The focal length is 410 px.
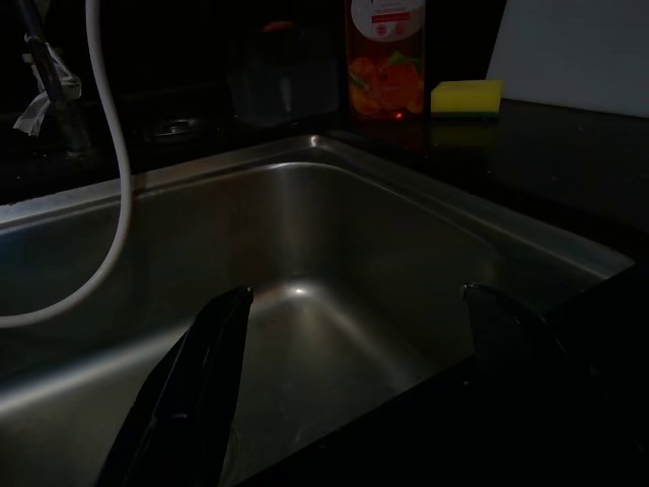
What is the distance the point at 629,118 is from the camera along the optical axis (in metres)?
0.399

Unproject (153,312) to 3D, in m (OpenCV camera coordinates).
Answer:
(-0.189, 0.083, 0.456)

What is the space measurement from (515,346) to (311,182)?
1.286 ft

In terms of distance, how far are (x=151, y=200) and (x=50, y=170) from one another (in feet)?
0.334

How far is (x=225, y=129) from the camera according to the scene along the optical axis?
49.0 cm

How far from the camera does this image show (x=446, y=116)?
0.446 m

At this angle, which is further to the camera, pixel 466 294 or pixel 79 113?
pixel 79 113

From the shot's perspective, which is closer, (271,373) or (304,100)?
(271,373)

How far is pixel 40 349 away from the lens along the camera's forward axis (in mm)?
411

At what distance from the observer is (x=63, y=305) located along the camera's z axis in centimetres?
38.0

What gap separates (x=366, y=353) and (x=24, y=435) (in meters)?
0.337

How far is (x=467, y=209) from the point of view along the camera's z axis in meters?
0.302

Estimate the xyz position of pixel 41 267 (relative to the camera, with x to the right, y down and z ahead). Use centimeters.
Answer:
(-27.3, 2.8, 39.5)

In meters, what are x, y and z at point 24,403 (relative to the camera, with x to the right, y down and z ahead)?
(-0.291, 0.162, 0.399)

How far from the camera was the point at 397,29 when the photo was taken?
416 mm

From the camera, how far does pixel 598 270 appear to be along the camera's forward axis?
0.759 feet

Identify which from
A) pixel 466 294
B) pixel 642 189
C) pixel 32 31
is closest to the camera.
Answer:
pixel 466 294

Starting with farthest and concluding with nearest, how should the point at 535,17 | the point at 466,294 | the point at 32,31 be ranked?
the point at 535,17
the point at 32,31
the point at 466,294

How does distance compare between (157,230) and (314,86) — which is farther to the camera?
(314,86)

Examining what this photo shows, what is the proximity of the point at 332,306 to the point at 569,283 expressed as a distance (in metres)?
0.286

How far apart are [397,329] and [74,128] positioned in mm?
378

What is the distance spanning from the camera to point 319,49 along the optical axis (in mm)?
484

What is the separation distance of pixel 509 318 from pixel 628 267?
181 mm
